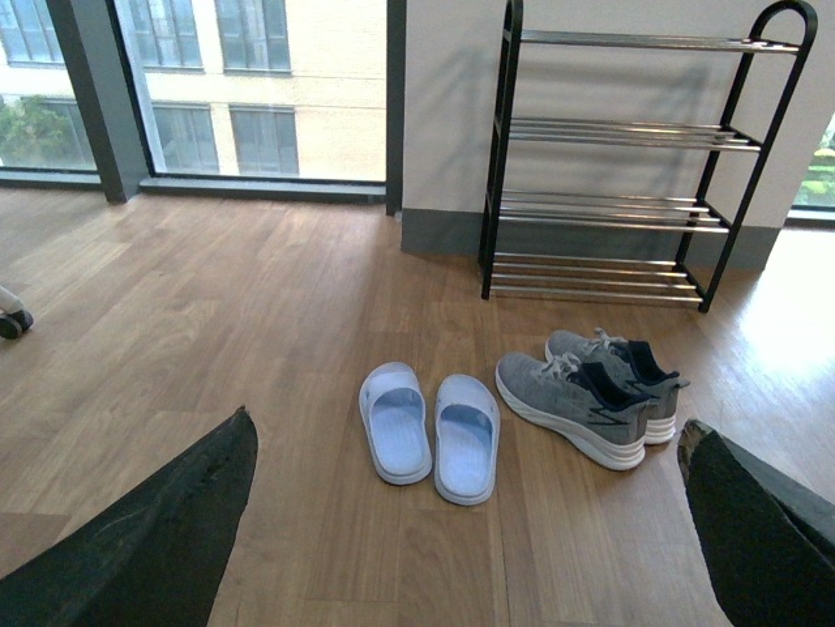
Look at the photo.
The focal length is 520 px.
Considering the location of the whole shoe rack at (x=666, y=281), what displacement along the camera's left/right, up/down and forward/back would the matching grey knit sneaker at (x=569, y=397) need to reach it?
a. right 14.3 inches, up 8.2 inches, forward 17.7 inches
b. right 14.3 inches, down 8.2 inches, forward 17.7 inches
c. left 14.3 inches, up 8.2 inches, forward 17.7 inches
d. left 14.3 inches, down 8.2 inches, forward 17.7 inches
a
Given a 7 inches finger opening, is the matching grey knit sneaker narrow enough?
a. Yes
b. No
a
